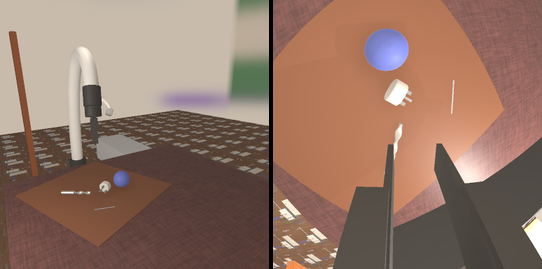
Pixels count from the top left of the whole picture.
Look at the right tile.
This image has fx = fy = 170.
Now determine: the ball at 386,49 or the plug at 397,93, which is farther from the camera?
the plug
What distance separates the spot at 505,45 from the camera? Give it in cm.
32.6 centimetres
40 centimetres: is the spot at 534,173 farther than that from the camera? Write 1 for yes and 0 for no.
1
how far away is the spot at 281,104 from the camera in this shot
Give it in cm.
23.0 centimetres
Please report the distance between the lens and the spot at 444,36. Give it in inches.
10.9 inches
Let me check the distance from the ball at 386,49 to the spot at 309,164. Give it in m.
0.254 metres
